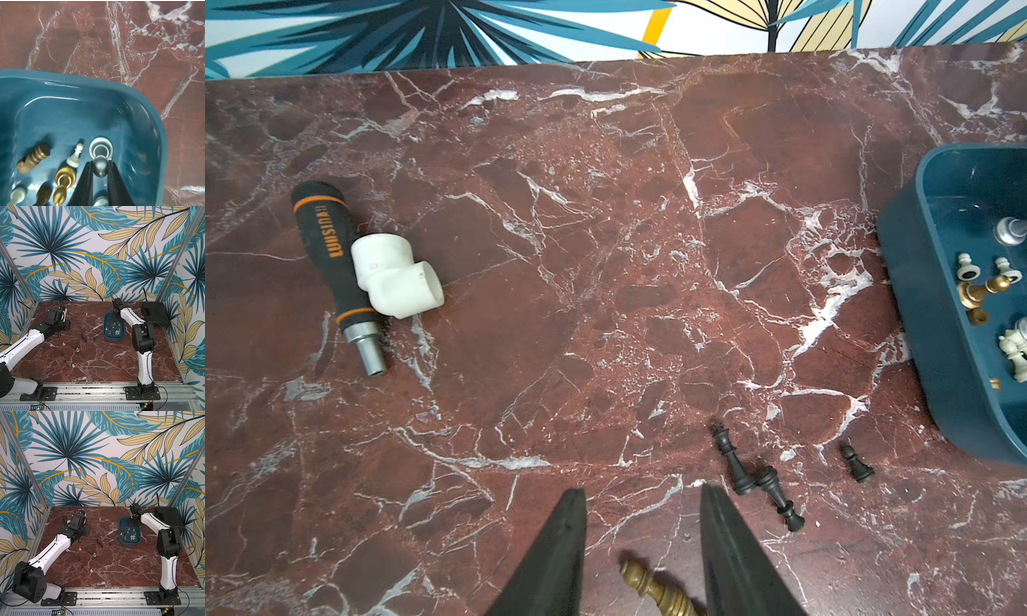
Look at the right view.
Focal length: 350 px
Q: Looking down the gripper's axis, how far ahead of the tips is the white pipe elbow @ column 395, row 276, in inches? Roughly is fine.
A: 7
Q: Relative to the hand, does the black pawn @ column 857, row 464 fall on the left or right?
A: right
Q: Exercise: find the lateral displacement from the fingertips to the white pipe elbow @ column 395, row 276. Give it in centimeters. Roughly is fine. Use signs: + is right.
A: -18
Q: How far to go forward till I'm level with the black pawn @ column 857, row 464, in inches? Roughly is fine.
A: 5
